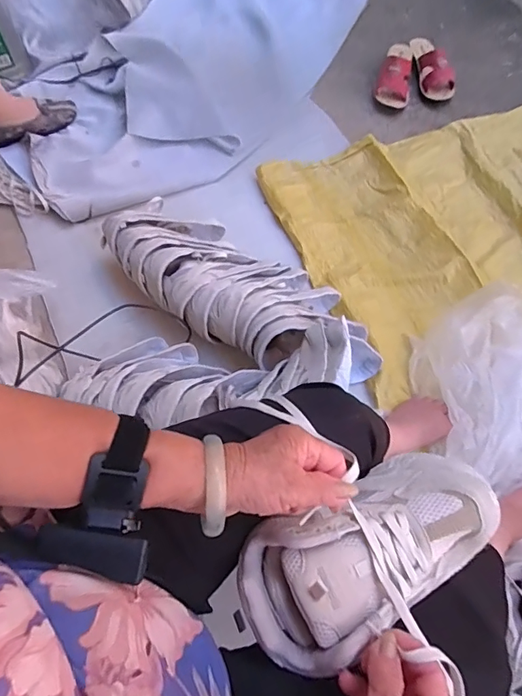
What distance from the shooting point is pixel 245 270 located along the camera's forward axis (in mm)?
833

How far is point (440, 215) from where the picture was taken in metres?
1.032

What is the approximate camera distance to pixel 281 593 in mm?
389

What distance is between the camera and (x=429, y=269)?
0.925 metres

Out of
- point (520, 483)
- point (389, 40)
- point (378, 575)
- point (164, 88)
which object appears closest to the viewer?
point (378, 575)

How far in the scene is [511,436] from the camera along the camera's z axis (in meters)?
0.729

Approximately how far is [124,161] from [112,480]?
0.958 meters

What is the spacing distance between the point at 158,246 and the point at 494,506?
2.135 feet

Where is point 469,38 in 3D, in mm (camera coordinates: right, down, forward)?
(591, -879, 1311)

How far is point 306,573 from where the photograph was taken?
0.363m

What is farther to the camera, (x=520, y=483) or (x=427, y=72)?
(x=427, y=72)

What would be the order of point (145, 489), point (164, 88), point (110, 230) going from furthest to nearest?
1. point (164, 88)
2. point (110, 230)
3. point (145, 489)

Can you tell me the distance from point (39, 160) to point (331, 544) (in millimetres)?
1040

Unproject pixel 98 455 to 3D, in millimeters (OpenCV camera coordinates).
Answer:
(-100, 66, 285)

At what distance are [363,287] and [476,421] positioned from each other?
0.330 meters

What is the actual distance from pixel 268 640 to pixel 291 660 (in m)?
0.023

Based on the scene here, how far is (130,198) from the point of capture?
39.46 inches

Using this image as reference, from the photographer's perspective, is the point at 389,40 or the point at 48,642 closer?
the point at 48,642

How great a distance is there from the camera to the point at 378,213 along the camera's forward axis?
39.34 inches

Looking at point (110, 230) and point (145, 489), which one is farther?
point (110, 230)

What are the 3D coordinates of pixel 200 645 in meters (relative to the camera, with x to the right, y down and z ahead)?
(-0.045, 0.225, 0.349)

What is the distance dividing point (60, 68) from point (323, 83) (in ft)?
2.205

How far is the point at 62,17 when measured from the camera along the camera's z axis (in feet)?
3.929
